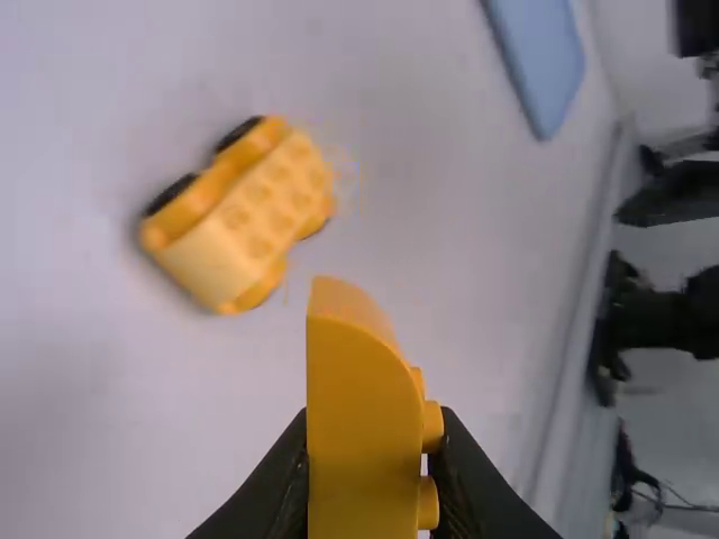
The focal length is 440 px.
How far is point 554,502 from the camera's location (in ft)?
1.236

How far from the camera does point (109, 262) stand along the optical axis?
17.3cm

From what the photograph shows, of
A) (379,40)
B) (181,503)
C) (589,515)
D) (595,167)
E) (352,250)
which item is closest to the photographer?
(181,503)

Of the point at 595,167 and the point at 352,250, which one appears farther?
the point at 595,167

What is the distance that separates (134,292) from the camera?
179 mm

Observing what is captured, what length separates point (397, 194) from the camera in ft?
1.032

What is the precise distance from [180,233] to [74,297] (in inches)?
1.78

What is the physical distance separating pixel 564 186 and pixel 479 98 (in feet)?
0.746

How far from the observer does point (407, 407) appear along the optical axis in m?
0.069

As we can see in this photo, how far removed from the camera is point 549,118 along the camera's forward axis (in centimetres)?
53.3

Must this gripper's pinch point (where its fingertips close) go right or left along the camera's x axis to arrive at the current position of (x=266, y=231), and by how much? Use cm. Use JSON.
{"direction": "left", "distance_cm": 4.3}

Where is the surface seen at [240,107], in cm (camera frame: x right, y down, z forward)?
(-6.7, -8.7, 22.7)

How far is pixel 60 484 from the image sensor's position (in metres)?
0.154

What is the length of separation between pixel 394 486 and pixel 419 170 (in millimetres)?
293

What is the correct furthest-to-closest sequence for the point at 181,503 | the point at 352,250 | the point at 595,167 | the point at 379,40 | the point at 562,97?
the point at 595,167
the point at 562,97
the point at 379,40
the point at 352,250
the point at 181,503

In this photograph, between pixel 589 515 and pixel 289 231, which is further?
pixel 589 515

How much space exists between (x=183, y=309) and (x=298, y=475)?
0.479 feet

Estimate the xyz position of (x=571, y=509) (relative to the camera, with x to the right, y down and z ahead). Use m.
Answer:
(0.182, 0.212, 0.391)

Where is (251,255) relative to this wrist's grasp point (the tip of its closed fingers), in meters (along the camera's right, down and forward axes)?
(-0.048, -0.042, 0.082)

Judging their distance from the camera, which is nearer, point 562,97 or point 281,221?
point 281,221

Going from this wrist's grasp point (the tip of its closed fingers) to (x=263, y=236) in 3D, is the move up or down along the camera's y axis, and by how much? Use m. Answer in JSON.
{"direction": "up", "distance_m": 0.050}

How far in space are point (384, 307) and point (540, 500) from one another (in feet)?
0.769

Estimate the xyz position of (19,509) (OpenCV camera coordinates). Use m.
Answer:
(-0.116, 0.078, 0.145)

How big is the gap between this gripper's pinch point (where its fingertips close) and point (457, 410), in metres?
0.265

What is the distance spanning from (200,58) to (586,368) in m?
0.453

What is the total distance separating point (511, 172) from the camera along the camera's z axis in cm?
46.5

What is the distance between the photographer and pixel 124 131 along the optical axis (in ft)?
0.599
